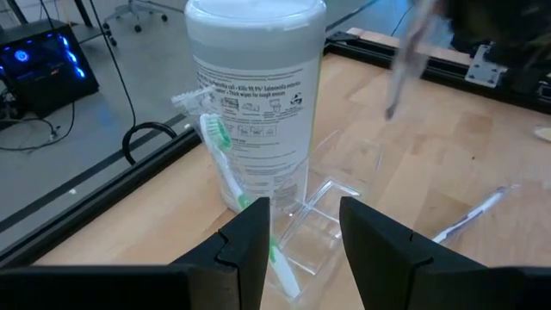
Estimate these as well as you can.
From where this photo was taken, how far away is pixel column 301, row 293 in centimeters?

approximately 26.0 cm

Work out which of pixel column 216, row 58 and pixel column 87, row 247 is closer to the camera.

pixel column 216, row 58

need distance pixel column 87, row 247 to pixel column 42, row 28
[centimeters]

approximately 219.5 cm

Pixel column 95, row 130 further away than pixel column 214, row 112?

yes

